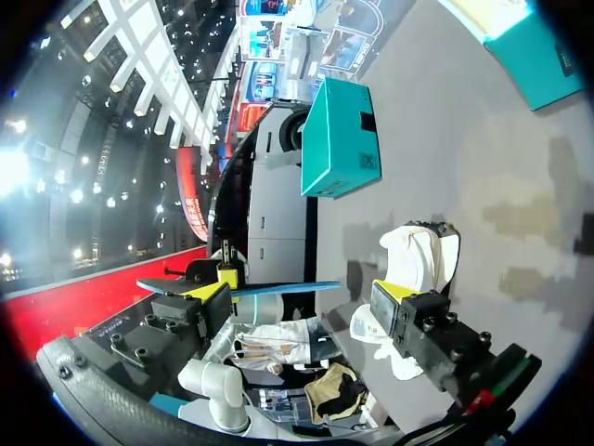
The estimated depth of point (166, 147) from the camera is 5.15 meters.
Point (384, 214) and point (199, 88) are 7.93 meters apart.
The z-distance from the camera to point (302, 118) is 2.83 meters.
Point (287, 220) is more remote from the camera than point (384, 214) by 2.28 meters.
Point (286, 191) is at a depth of 2.75 meters.
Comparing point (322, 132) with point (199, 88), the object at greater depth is point (199, 88).
